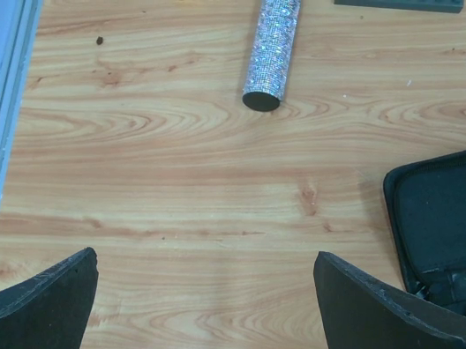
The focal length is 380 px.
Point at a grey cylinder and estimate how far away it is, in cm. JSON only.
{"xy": [268, 62], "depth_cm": 36.7}
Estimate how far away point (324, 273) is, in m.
0.14
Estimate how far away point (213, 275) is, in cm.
35.3
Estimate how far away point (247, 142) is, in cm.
38.5
